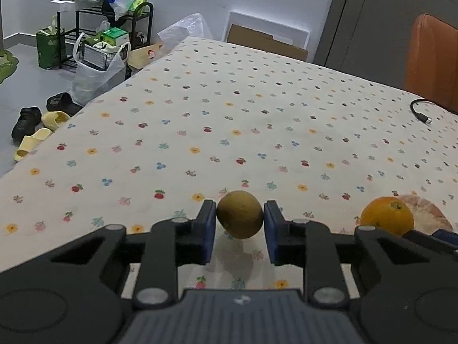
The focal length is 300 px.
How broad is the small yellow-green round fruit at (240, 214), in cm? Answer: 2.5 centimeters
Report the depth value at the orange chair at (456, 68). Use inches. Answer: 23.4 inches
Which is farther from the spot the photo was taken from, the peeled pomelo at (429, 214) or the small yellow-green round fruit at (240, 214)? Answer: the peeled pomelo
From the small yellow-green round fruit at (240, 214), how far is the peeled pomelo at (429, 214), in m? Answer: 0.161 meters
